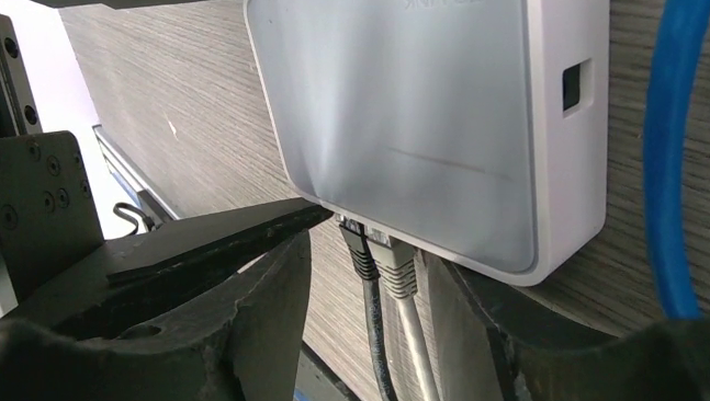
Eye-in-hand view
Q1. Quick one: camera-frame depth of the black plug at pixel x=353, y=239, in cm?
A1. 16.1 centimeters

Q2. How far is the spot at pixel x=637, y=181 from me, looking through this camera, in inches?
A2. 3.6 inches

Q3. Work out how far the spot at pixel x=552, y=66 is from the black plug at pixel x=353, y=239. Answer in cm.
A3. 9.8 centimeters

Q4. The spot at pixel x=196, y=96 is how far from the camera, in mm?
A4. 282 millimeters

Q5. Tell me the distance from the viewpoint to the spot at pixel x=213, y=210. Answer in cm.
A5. 35.2 centimeters

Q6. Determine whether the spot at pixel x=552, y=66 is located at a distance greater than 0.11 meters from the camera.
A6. No

